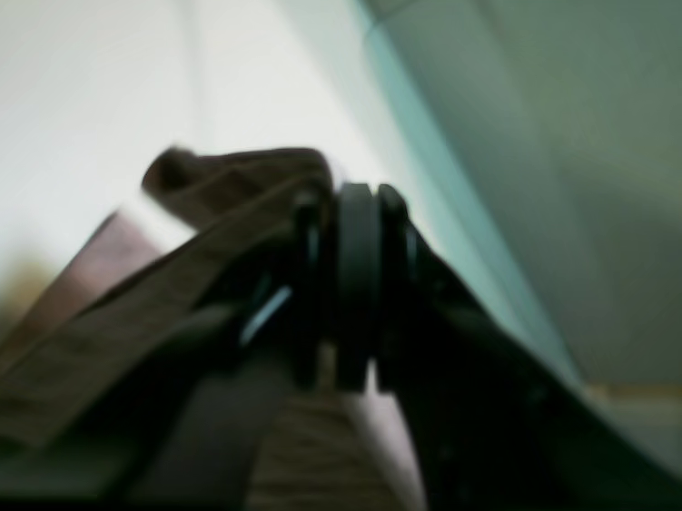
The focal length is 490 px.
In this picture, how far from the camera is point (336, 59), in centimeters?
48.2 centimeters
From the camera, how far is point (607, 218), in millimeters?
590 millimeters
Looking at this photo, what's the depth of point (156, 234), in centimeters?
31.3 centimeters
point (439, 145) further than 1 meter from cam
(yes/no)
no
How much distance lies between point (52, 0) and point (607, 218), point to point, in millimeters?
588 millimeters
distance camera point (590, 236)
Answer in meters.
0.619 meters
